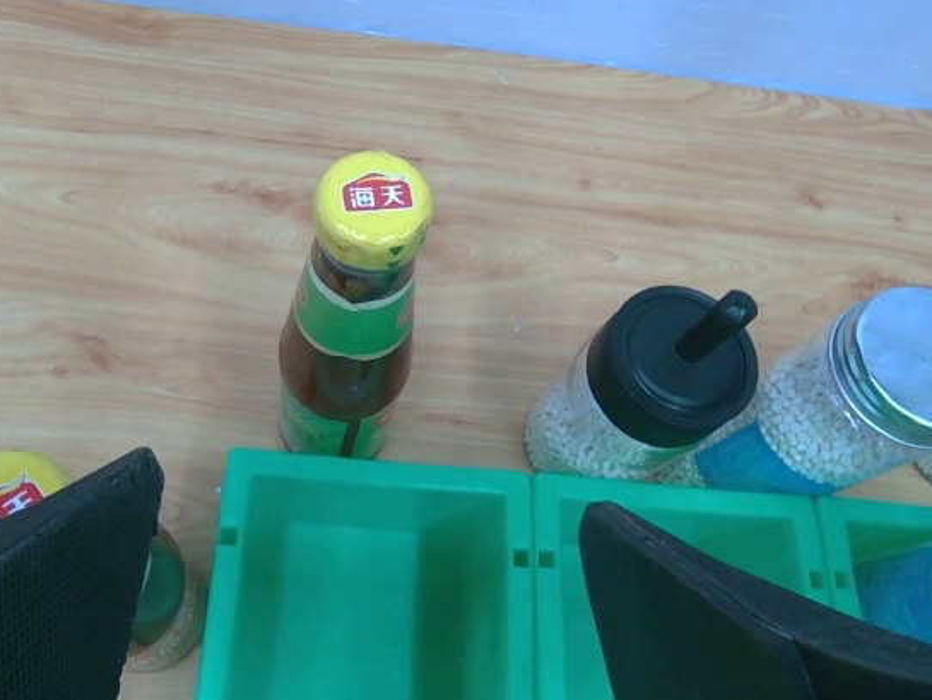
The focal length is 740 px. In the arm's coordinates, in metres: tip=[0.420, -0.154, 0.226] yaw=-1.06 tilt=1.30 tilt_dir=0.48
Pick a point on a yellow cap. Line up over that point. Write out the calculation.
Yellow cap: pixel (375, 201)
Going straight down, the gripper lands at: (322, 644)
Offset right in the picture ≈ 0.002 m
Offset up in the picture ≈ 0.092 m
Picture right, in the arm's axes = (cos(yaw), sin(yaw)) = (cos(-1.06), sin(-1.06)) = (0.489, -0.872)
Picture up, in the arm's axes = (-sin(yaw), cos(yaw)) = (0.872, 0.489)
Move = offset right × picture right + offset up × picture up = 0.002 × (0.489, -0.872) + 0.092 × (0.872, 0.489) = (0.081, 0.043) m
New position = tip + move = (0.420, -0.154) + (0.081, 0.043) = (0.501, -0.111) m
Distance to move = √(0.081² + 0.043²) = 0.092 m
Lined up before moving (within 0.02 m)? 0.092 ≥ 0.02, so no
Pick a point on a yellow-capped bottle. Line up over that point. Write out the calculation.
Yellow-capped bottle: pixel (344, 351)
Going straight down, the gripper lands at: (322, 644)
Offset right in the picture ≈ -0.002 m
Offset up in the picture ≈ 0.078 m
Picture right, in the arm's axes = (cos(yaw), sin(yaw)) = (cos(-1.06), sin(-1.06)) = (0.489, -0.872)
Picture up, in the arm's axes = (-sin(yaw), cos(yaw)) = (0.872, 0.489)
Move = offset right × picture right + offset up × picture up = -0.002 × (0.489, -0.872) + 0.078 × (0.872, 0.489) = (0.067, 0.040) m
New position = tip + move = (0.420, -0.154) + (0.067, 0.040) = (0.487, -0.114) m
Distance to move = √(0.067² + 0.040²) = 0.078 m
Lined up before moving (within 0.02 m)? 0.078 ≥ 0.02, so no
